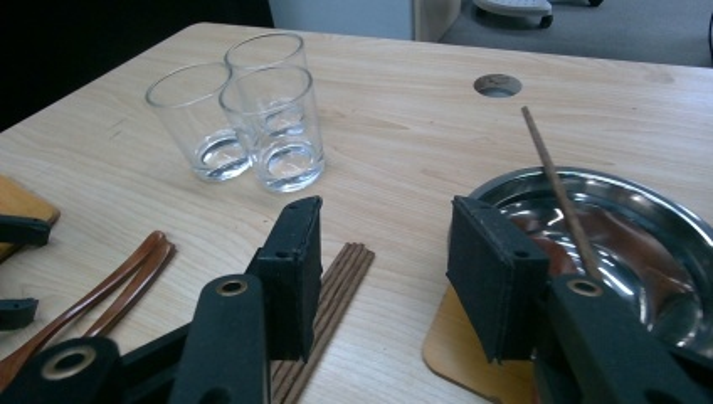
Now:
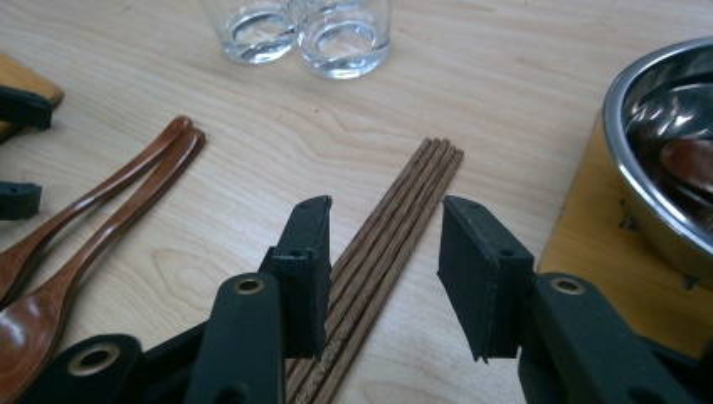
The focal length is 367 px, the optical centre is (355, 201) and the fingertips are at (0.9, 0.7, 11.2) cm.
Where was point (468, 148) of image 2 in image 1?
[378, 249]
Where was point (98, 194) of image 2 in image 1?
[86, 301]
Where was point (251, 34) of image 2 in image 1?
[216, 157]
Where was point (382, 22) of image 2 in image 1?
[316, 143]
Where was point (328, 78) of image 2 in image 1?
[276, 192]
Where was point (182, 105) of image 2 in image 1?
[158, 219]
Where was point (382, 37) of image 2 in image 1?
[317, 155]
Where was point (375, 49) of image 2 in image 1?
[313, 165]
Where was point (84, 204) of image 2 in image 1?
[74, 312]
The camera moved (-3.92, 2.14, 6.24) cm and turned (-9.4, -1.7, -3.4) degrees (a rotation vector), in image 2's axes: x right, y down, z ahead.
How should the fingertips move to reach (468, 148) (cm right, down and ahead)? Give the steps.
Same point in image 1: (378, 249)
Lens distortion: small
Corrected for the turn = (378, 249) rotated by (9.4, 1.7, 3.4) degrees = (388, 190)
Parallax in x = 388 - 468 = -80 px
Pixels from centre = 388 - 355 = 33 px
Depth = (focal length · move right - pixels from centre · move ahead) / parallax = (367 · (-3.92) - 33 · 6.24) / (-80) = (-1438.64 - 205.92) / (-80) = -1644.56 / (-80) = 20.6 cm
Right of the camera = (x - centre x) · depth / focal length = (468 - 355) · 20.6 / 367 = 6.3 cm
Down from the camera = (y - centre y) · depth / focal length = (148 - 201) · 20.6 / 367 = -3.0 cm
Offset = (right, down, depth) - fingertips = (6.3, -3.0, 20.6) - (0.9, 0.7, 11.2) = (5.4, -3.7, 9.4) cm
Is that point where the fingertips would close? no
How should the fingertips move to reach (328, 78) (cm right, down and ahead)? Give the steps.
Same point in image 1: (276, 192)
Lens distortion: small
Corrected for the turn = (276, 192) rotated by (9.4, 1.7, 3.4) degrees = (288, 127)
Parallax in y = 127 - 78 = 49 px
Pixels from centre = 127 - 201 = -74 px
Depth = (focal length · move down - pixels from centre · move ahead) / parallax = (367 · 2.14 - (-74) · 6.24) / 49 = (785.38 - (-461.76)) / 49 = 1247.14 / 49 = 25.5 cm
Right of the camera = (x - centre x) · depth / focal length = (328 - 355) · 25.5 / 367 = -1.9 cm
Down from the camera = (y - centre y) · depth / focal length = (78 - 201) · 25.5 / 367 = -8.5 cm
Offset = (right, down, depth) - fingertips = (-1.9, -8.5, 25.5) - (0.9, 0.7, 11.2) = (-2.8, -9.2, 14.3) cm
Is that point where the fingertips would close? no
